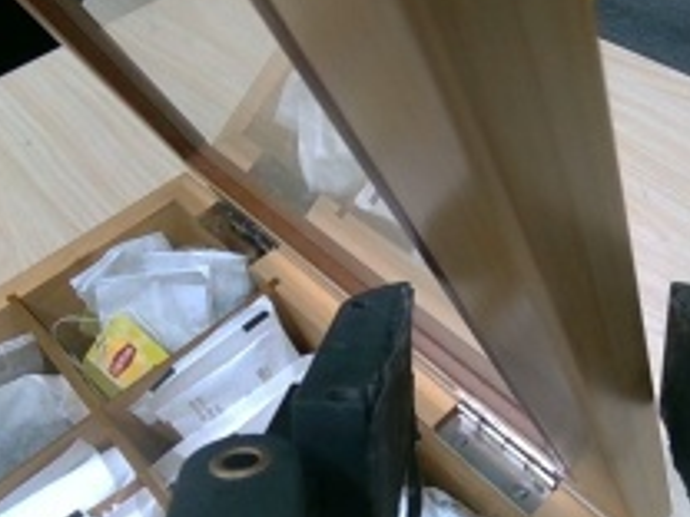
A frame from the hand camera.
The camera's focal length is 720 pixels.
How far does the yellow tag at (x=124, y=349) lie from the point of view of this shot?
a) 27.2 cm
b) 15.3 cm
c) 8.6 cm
a

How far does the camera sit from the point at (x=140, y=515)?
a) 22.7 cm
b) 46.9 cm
a

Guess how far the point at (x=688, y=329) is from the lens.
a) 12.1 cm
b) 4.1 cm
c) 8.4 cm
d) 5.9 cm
c

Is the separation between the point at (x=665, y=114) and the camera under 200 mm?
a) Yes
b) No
b

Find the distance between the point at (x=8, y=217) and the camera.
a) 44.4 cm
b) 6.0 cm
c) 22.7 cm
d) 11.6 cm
a

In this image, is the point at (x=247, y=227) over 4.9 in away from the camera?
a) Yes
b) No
a

